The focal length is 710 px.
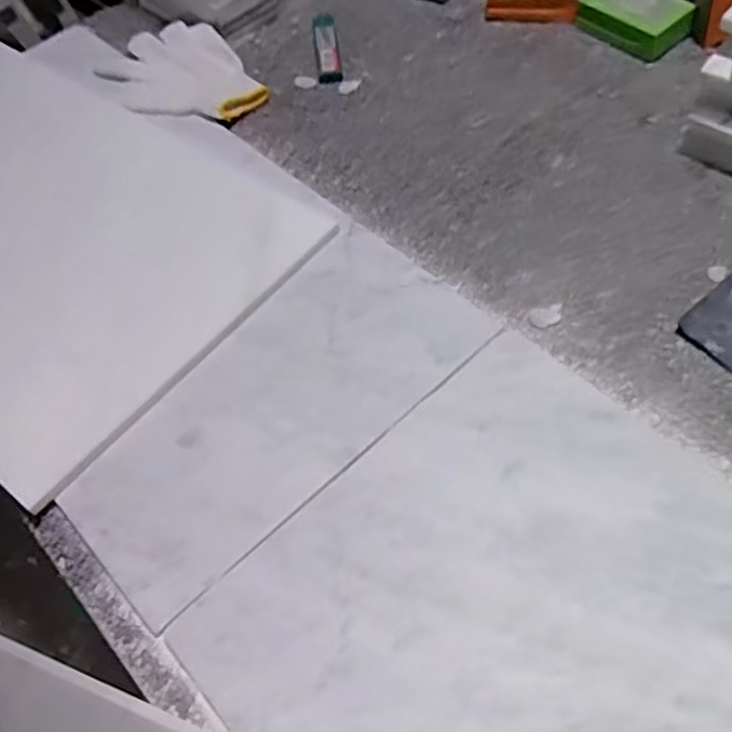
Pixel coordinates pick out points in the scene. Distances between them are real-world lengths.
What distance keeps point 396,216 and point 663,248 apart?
21.6 centimetres

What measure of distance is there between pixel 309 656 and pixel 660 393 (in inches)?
11.32

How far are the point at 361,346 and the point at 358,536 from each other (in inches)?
5.70

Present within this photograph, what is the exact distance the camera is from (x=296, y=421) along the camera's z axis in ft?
1.592

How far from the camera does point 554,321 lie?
52.4 cm

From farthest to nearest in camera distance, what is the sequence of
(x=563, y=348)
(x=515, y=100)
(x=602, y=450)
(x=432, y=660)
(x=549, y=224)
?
(x=515, y=100) > (x=549, y=224) > (x=563, y=348) > (x=602, y=450) > (x=432, y=660)

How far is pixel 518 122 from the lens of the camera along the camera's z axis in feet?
2.174

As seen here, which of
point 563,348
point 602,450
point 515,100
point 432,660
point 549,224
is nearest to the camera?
point 432,660

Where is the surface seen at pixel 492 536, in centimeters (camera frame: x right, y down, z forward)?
(7.7, 10.3, 42.5)

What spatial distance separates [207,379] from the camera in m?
0.506

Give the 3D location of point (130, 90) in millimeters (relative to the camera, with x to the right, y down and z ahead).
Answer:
(-239, -279, 725)

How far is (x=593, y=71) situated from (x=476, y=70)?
0.378 ft

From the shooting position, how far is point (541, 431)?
1.519 feet

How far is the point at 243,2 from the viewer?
790 mm

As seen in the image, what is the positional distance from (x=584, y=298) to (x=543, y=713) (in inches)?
11.75

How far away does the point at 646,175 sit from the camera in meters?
0.606

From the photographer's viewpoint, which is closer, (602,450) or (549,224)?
(602,450)

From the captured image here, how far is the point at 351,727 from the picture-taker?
37.3 centimetres

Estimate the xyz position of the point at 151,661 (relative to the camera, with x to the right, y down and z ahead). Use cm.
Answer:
(-12.5, 17.3, 41.2)

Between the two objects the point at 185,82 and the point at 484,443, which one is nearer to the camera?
the point at 484,443

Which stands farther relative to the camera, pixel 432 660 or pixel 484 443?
pixel 484 443

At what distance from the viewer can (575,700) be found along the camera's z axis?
1.204 ft

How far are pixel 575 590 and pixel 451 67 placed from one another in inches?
21.57
